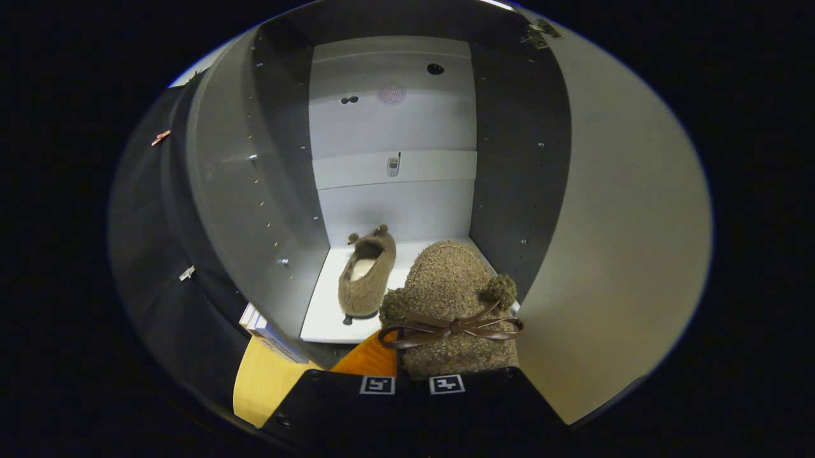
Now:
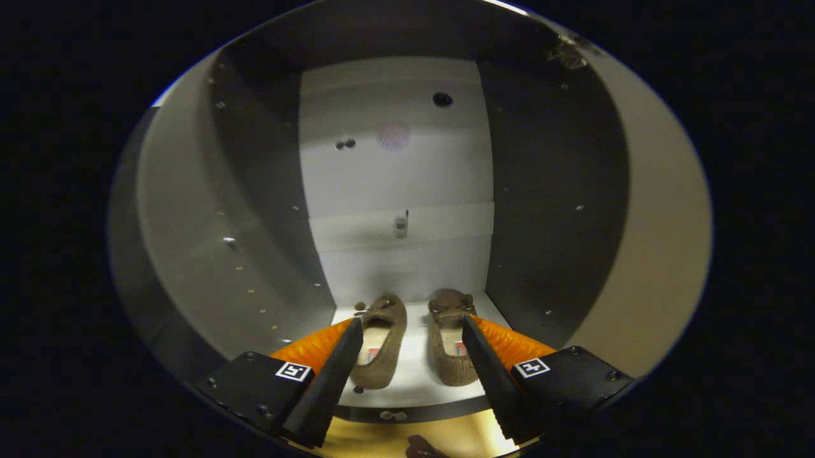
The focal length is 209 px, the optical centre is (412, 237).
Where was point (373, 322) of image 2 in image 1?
[364, 250]
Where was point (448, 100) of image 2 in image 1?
[440, 70]
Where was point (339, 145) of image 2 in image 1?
[344, 100]
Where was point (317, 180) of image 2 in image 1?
[322, 128]
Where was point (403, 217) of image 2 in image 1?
[396, 158]
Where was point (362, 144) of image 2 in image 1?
[364, 100]
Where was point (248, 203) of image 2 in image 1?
[269, 136]
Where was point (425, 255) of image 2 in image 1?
[413, 195]
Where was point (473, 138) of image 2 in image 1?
[460, 99]
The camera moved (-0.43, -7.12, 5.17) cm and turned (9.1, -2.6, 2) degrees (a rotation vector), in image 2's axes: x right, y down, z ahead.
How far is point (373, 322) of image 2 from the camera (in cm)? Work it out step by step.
In image 1: (364, 250)
Lens distortion: too large to triangulate
Depth ≈ 31.5 cm
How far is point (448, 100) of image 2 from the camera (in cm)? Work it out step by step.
In image 1: (440, 70)
Lens distortion: too large to triangulate
Depth ≈ 29.0 cm
